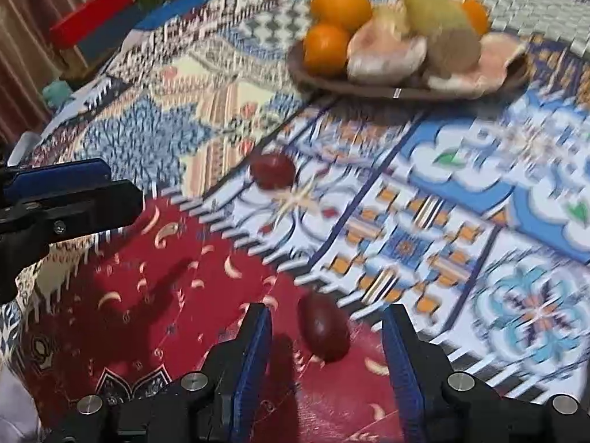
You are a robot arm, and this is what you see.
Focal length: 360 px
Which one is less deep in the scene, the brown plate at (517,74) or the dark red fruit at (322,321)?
the dark red fruit
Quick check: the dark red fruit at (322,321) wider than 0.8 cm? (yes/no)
yes
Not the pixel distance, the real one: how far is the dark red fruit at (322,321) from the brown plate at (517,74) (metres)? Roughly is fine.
0.20 m
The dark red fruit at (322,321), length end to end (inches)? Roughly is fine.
1 in
